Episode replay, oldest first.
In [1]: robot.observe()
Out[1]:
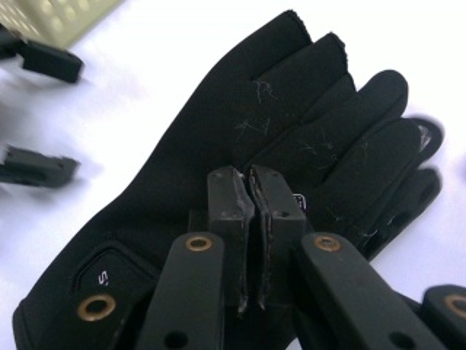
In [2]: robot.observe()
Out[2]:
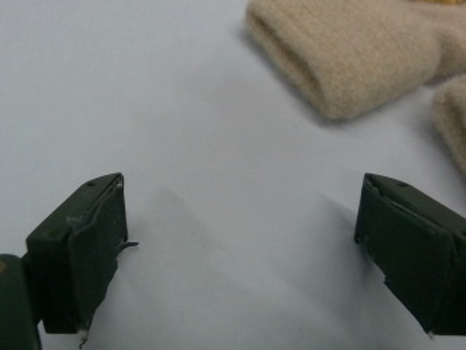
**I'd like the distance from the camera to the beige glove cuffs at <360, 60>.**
12 centimeters

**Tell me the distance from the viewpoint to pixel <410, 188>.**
8 centimeters

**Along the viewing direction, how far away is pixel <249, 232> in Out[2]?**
11 centimeters

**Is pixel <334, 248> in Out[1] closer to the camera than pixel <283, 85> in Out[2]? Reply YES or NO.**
YES

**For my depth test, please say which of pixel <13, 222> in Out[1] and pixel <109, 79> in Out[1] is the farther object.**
pixel <109, 79> in Out[1]

